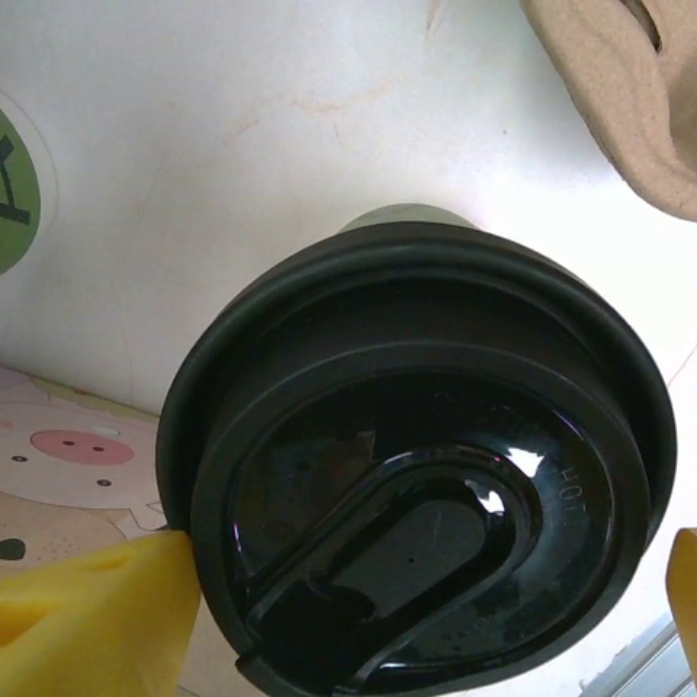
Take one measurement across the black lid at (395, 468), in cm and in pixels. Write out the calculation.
Real size: about 7.5 cm
Endpoints: (198, 561), (645, 352)
Size in the image = sqrt((645 - 198)^2 + (561 - 352)^2) = 493 px
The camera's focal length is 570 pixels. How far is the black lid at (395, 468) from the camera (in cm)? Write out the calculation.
Distance = focal length * real size / size in the image = 570 * 7.5 / 493 = 8.7 cm
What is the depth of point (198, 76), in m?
0.169
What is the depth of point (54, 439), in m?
0.176
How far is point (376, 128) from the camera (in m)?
0.177
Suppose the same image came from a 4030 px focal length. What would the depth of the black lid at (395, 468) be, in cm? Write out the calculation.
Distance = focal length * real size / size in the image = 4030 * 7.5 / 493 = 61.3 cm
